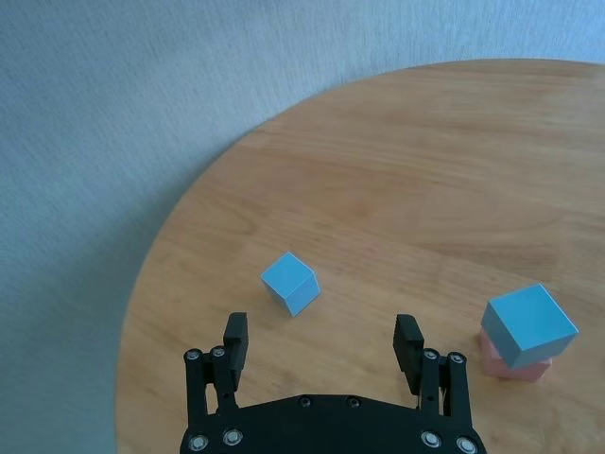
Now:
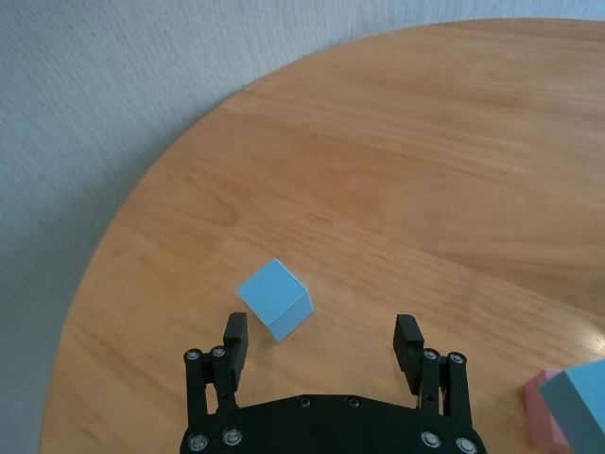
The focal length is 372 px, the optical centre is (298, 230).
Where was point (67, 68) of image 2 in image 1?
[120, 121]
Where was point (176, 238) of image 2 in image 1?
[208, 247]
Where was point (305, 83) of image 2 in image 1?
[306, 121]
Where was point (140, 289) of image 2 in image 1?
[182, 287]
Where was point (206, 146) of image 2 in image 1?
[228, 175]
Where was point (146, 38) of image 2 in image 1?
[179, 94]
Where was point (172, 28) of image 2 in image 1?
[199, 86]
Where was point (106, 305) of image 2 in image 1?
[156, 300]
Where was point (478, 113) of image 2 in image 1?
[445, 136]
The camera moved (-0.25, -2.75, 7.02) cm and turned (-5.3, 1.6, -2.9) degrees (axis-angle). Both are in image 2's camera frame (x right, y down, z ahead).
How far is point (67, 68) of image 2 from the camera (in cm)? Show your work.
In image 1: (120, 121)
Lens distortion: small
Corrected for the turn = (120, 121) rotated by (5.3, -1.6, 2.9) degrees = (108, 71)
Shift in x = 108 - 67 = 41 px
Pixels from centre = 108 - 298 = -190 px
Depth = (focal length * move right - pixels from centre * move ahead) / shift = (372 * (-0.25) - (-190) * 7.02) / 41 = (-93 - (-1333.8)) / 41 = 1240.8 / 41 = 30.3 cm
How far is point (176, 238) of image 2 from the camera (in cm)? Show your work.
In image 1: (208, 247)
Lens distortion: small
Corrected for the turn = (208, 247) rotated by (5.3, -1.6, 2.9) degrees = (197, 208)
Shift in y = 208 - 238 = -30 px
Pixels from centre = 208 - 230 = -22 px
Depth = (focal length * move down - pixels from centre * move ahead) / shift = (372 * (-2.75) - (-22) * 7.02) / (-30) = (-1023 - (-154.44)) / (-30) = -868.56 / (-30) = 29.0 cm
